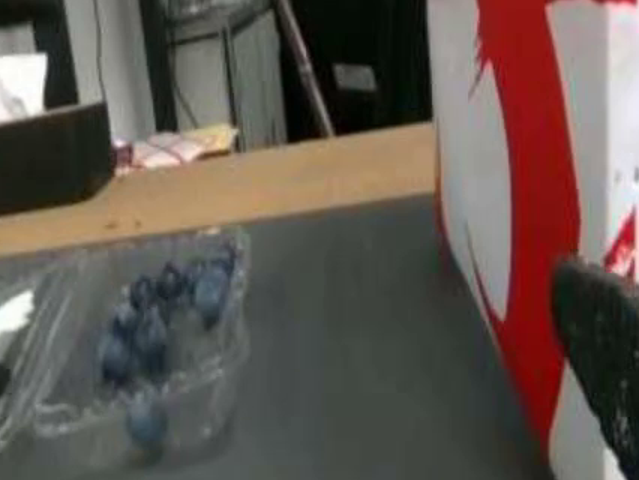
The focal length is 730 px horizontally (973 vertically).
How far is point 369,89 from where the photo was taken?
2.74m

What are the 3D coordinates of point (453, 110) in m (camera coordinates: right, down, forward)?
(0.055, -0.042, 0.328)

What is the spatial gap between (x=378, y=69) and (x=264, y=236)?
1.95 metres

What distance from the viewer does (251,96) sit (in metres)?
2.20

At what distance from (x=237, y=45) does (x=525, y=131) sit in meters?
1.81

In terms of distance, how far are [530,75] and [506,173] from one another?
1.59 inches

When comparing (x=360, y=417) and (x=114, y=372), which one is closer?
(x=360, y=417)

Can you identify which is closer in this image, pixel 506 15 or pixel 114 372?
pixel 506 15

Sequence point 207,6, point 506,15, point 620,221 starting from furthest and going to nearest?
point 207,6, point 506,15, point 620,221

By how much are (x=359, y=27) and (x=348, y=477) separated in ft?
8.14

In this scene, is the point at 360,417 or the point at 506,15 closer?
the point at 506,15

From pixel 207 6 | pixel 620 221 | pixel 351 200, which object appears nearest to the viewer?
pixel 620 221

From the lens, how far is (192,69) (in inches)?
72.42

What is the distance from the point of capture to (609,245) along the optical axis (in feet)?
0.67

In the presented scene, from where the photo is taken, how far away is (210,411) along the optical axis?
13.32 inches

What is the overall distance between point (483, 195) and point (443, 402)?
75 millimetres

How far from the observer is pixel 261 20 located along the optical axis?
2444 millimetres

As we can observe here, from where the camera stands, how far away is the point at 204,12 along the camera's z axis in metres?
1.90

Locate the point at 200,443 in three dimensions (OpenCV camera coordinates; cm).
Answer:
(-5.5, 7.0, 33.0)

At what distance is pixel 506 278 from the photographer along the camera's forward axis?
0.29 metres

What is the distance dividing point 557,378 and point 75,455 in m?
0.20

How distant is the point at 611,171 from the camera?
0.660ft

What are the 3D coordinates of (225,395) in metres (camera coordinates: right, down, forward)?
(-0.046, 0.057, 0.351)
